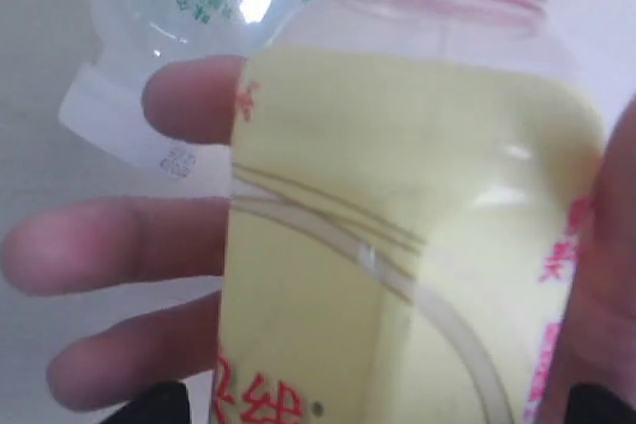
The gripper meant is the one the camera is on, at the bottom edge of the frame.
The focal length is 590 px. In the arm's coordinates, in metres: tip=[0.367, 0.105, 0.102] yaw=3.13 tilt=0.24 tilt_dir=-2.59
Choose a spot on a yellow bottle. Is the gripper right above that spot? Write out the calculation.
Yellow bottle: at (417, 145)
Spot straight below the gripper: (373, 418)
Gap right in the picture ≈ -0.002 m
Gap up in the picture ≈ 0.055 m
Picture right, in the arm's axes = (cos(yaw), sin(yaw)) = (cos(3.13), sin(3.13)) = (-1.000, 0.012)
Picture up, in the arm's axes = (-sin(yaw), cos(yaw)) = (-0.012, -1.000)
Move = gap right × picture right + gap up × picture up = -0.002 × (-1.000, 0.012) + 0.055 × (-0.012, -1.000) = (0.001, -0.055) m
Goal = tip + move = (0.367, 0.105) + (0.001, -0.055) = (0.368, 0.050) m
Length of the move = √(0.001² + (-0.055)²) = 0.055 m
Lined up (within 0.02 m)? 0.055 ≥ 0.02, so no
